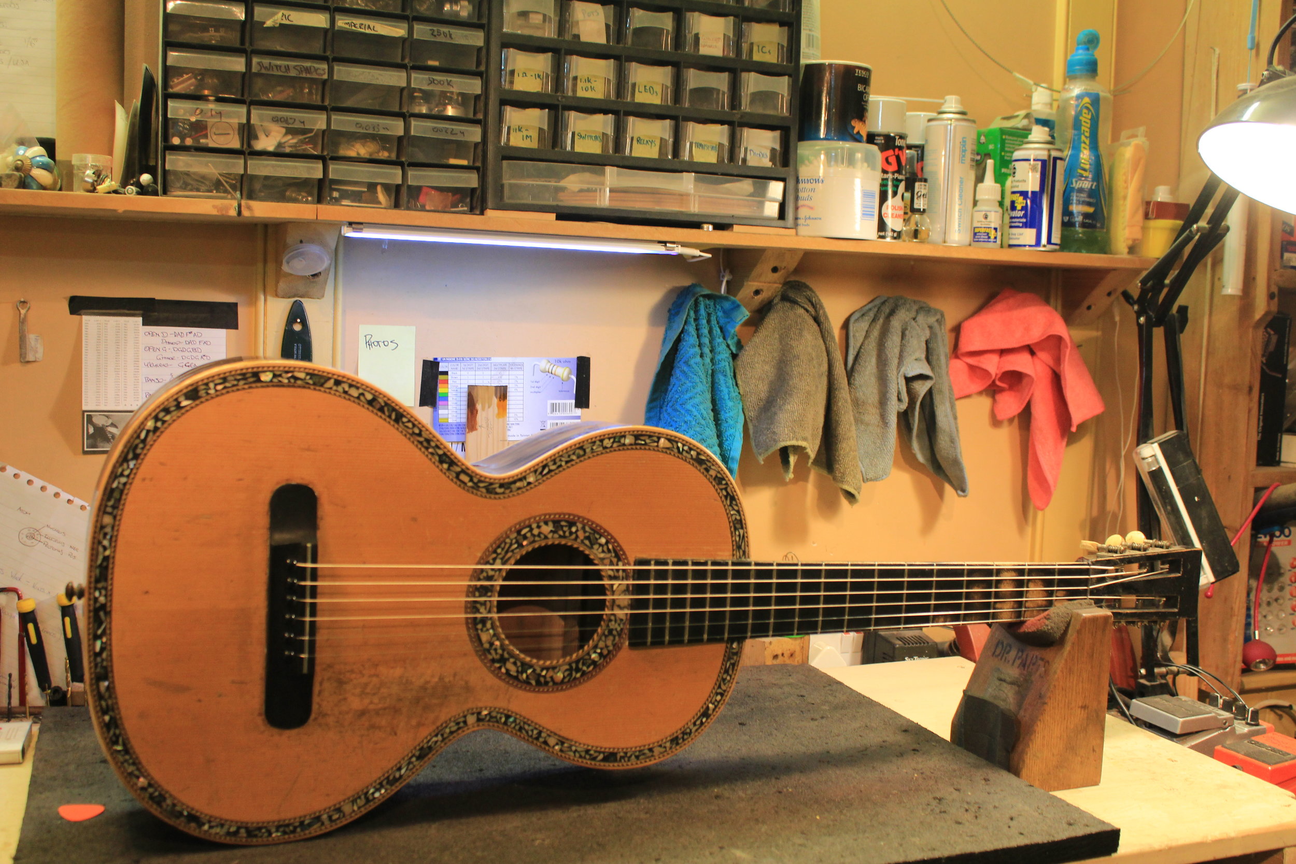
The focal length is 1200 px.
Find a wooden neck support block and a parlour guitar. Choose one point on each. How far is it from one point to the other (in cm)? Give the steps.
Wooden neck support block: pixel (1041, 704), depth ~ 103.5 cm
Parlour guitar: pixel (451, 593), depth ~ 92.1 cm
Offset across the image ~ 50.3 cm
Depth offset = 103.5 - 92.1 = 11.4 cm
Distance = sqrt(offset across the image**2 + depth offset**2) = sqrt(50.3**2 + 11.4**2) = 51.6 cm
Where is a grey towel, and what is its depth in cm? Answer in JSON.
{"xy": [799, 389], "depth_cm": 142.5}
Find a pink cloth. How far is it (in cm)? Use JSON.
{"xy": [1028, 376], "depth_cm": 158.1}
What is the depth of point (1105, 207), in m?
1.520
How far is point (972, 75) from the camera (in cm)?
157.3
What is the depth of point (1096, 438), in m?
1.656
